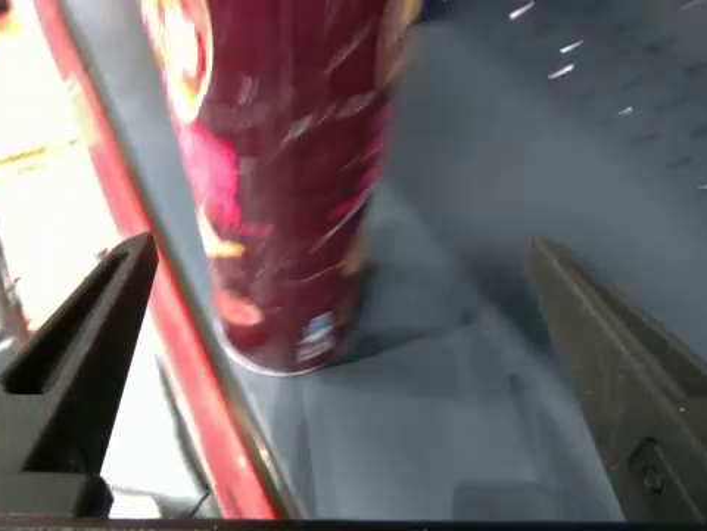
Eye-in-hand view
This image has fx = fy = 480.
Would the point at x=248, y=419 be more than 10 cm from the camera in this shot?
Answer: yes
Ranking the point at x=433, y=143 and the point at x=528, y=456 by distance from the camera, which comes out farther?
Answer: The point at x=433, y=143.
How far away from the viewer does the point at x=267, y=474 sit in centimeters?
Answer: Looks like 21.0 cm.
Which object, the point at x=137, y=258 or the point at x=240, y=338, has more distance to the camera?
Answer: The point at x=240, y=338, it's more distant.
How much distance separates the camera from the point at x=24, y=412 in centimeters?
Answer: 6.8 cm or so.
